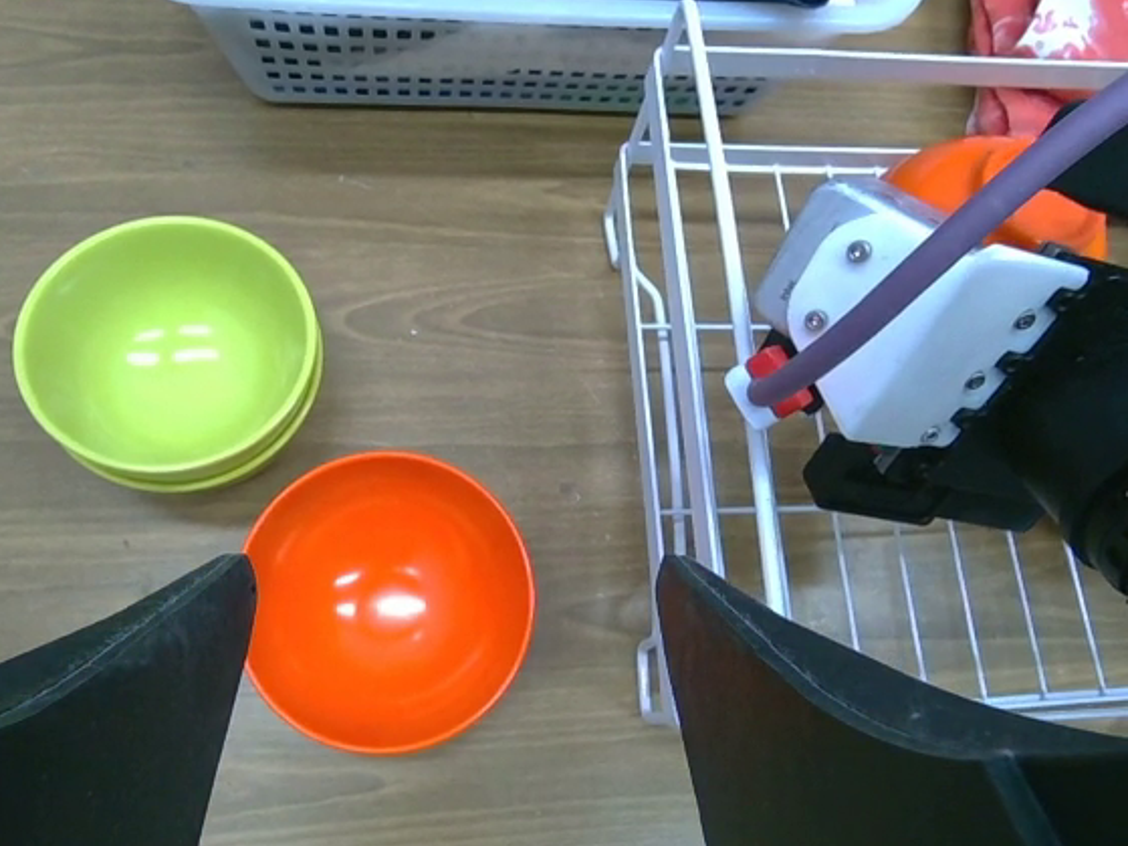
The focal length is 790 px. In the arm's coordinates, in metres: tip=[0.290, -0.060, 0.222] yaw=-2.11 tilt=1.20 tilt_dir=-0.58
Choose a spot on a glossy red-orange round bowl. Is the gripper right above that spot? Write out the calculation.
Glossy red-orange round bowl: at (394, 616)
Spot straight below the gripper: (427, 663)
Error right in the image ≈ -0.014 m
Error up in the image ≈ 0.019 m
Image right, in the arm's axes = (cos(yaw), sin(yaw)) = (cos(-2.11), sin(-2.11)) = (-0.513, -0.858)
Image up, in the arm's axes = (-sin(yaw), cos(yaw)) = (0.858, -0.513)
Move = error right × image right + error up × image up = -0.014 × (-0.513, -0.858) + 0.019 × (0.858, -0.513) = (0.023, 0.002) m
Goal = tip + move = (0.290, -0.060) + (0.023, 0.002) = (0.313, -0.058) m
Length of the move = √(0.023² + 0.002²) = 0.023 m
Lined up (within 0.02 m)? 0.023 ≥ 0.02, so no
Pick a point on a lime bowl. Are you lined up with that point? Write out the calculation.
Lime bowl: at (166, 350)
Spot straight below the gripper: (427, 663)
Error right in the image ≈ -0.112 m
Error up in the image ≈ 0.127 m
Image right, in the arm's axes = (cos(yaw), sin(yaw)) = (cos(-2.11), sin(-2.11)) = (-0.513, -0.858)
Image up, in the arm's axes = (-sin(yaw), cos(yaw)) = (0.858, -0.513)
Move = error right × image right + error up × image up = -0.112 × (-0.513, -0.858) + 0.127 × (0.858, -0.513) = (0.166, 0.031) m
Goal = tip + move = (0.290, -0.060) + (0.166, 0.031) = (0.456, -0.029) m
Length of the move = √(0.166² + 0.031²) = 0.169 m
Lined up (within 0.02 m)? 0.169 ≥ 0.02, so no
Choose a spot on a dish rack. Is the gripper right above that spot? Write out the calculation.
Dish rack: at (991, 616)
Spot straight below the gripper: (427, 663)
Error right in the image ≈ 0.270 m
Error up in the image ≈ 0.024 m
Image right, in the arm's axes = (cos(yaw), sin(yaw)) = (cos(-2.11), sin(-2.11)) = (-0.513, -0.858)
Image up, in the arm's axes = (-sin(yaw), cos(yaw)) = (0.858, -0.513)
Move = error right × image right + error up × image up = 0.270 × (-0.513, -0.858) + 0.024 × (0.858, -0.513) = (-0.118, -0.244) m
Goal = tip + move = (0.290, -0.060) + (-0.118, -0.244) = (0.172, -0.304) m
Length of the move = √((-0.118)² + (-0.244)²) = 0.271 m
Lined up (within 0.02 m)? 0.271 ≥ 0.02, so no
